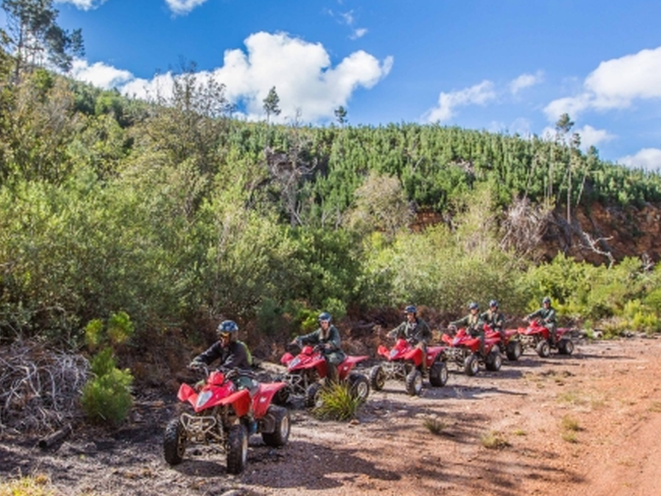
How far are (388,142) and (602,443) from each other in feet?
209

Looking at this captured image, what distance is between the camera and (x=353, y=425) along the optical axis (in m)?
7.74

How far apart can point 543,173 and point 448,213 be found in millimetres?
19682

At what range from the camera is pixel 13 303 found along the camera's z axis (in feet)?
26.9

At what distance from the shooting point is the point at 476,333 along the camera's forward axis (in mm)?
13263

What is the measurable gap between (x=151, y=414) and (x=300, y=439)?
239 centimetres

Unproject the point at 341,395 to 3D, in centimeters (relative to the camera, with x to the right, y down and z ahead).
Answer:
(13, 228, 824)

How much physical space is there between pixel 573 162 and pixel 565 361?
6002cm

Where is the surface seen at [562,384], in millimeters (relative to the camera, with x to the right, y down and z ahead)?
(4676, 2849, 11744)

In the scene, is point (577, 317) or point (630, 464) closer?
point (630, 464)

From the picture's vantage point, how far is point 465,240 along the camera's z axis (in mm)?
28084

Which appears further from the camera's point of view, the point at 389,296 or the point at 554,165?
the point at 554,165

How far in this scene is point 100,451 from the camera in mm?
5842

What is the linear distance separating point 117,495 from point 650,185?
78794mm

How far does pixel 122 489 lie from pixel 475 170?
60.6m

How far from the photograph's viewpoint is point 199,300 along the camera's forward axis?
39.4ft

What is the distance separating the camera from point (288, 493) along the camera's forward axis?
507 centimetres

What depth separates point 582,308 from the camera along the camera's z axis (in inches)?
1059

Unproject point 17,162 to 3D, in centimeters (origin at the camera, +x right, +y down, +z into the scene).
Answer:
(-754, -207, 1207)

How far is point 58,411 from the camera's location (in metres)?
6.39

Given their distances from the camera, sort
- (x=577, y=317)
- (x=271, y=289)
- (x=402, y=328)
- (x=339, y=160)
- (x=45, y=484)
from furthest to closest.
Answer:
1. (x=339, y=160)
2. (x=577, y=317)
3. (x=271, y=289)
4. (x=402, y=328)
5. (x=45, y=484)

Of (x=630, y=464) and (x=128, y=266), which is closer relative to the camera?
(x=630, y=464)

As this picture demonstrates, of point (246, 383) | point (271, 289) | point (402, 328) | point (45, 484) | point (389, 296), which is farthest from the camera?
point (389, 296)
